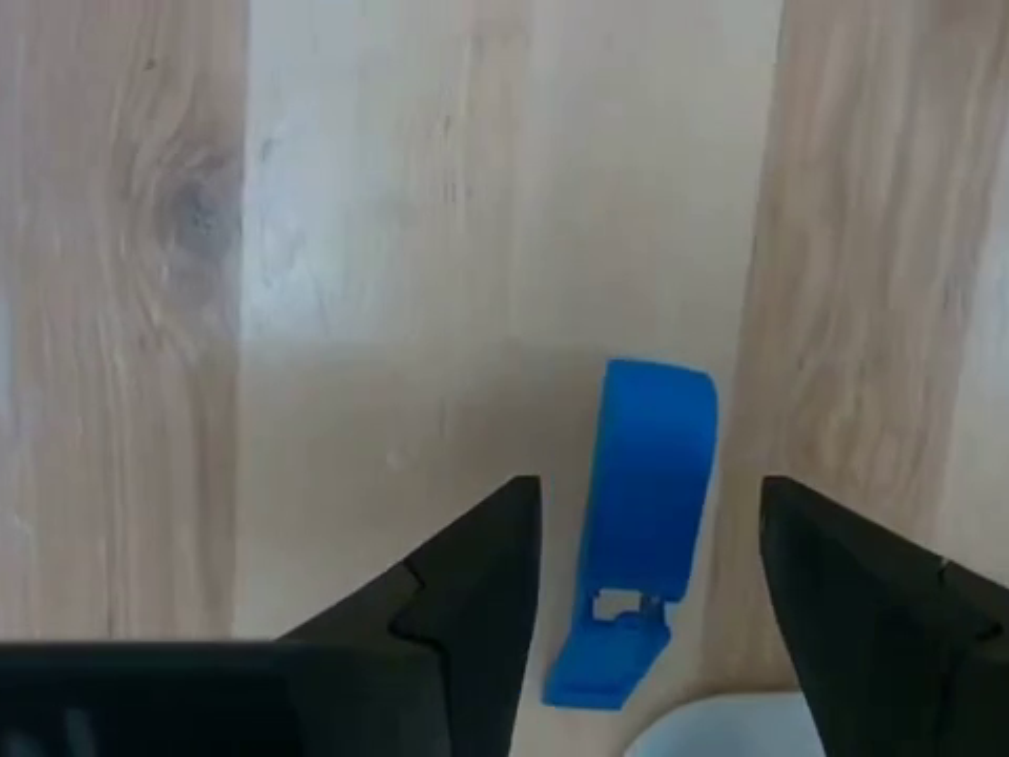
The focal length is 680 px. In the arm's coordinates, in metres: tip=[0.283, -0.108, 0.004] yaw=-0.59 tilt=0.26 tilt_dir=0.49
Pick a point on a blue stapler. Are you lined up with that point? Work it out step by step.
Blue stapler: pixel (635, 528)
Where the gripper would land: (654, 501)
Error right in the image ≈ -0.002 m
Error up in the image ≈ -0.005 m
Image right, in the arm's axes = (cos(yaw), sin(yaw)) = (cos(-0.59), sin(-0.59)) = (0.831, -0.556)
Image up, in the arm's axes = (-sin(yaw), cos(yaw)) = (0.556, 0.831)
Move = error right × image right + error up × image up = -0.002 × (0.831, -0.556) + (-0.005) × (0.556, 0.831) = (-0.004, -0.003) m
Goal = tip + move = (0.283, -0.108) + (-0.004, -0.003) = (0.279, -0.111) m
Length of the move = √((-0.004)² + (-0.003)²) = 0.005 m
Lined up (within 0.02 m)? 0.005 < 0.02, so yes
